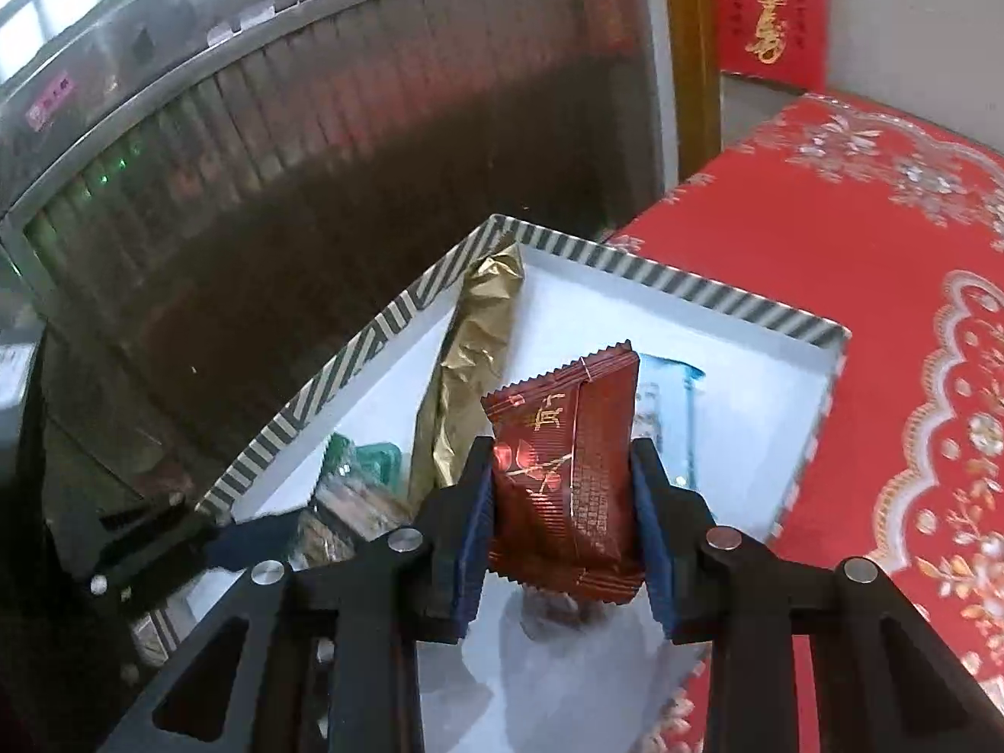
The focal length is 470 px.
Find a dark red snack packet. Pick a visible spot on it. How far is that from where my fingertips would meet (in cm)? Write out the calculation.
Where the fingertips would meet: at (563, 458), depth ≈ 12.9 cm
Dark red snack packet: at (562, 477), depth ≈ 9.9 cm
Ahead = object depth - fingertip depth = 9.9 - 12.9 = -3.0 cm
Right of the fingertips ≈ 0.0 cm
Down from the fingertips ≈ -0.4 cm
Total distance = √(ahead² + right² + down²) = √((-3.0)² + 0.0² + (-0.4)²) = 3.0 cm
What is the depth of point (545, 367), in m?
0.25
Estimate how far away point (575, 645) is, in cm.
15.3
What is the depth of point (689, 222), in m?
0.32
